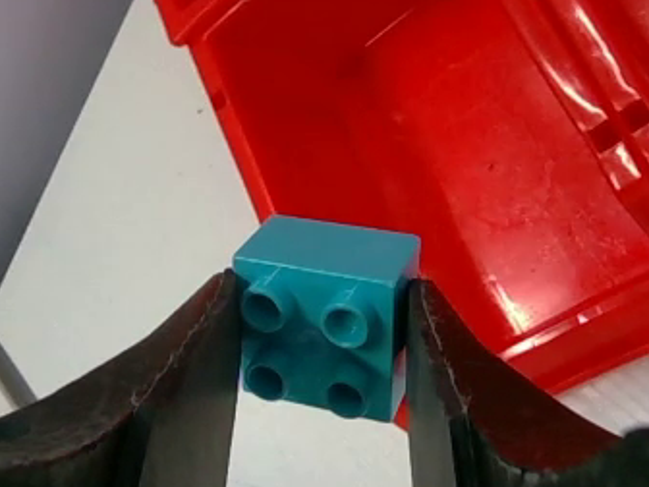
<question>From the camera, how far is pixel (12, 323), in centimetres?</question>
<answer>The depth is 48.7 centimetres.</answer>
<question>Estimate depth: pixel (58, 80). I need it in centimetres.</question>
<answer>I'd estimate 47.6 centimetres.</answer>
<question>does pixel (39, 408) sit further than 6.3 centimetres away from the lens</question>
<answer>Yep.</answer>
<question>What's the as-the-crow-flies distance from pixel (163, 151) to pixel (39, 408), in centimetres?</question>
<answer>I get 33.6 centimetres.</answer>
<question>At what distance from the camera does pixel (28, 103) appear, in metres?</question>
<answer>It's roughly 0.472 metres from the lens.</answer>
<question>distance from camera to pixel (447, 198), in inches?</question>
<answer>Looks like 12.0 inches.</answer>
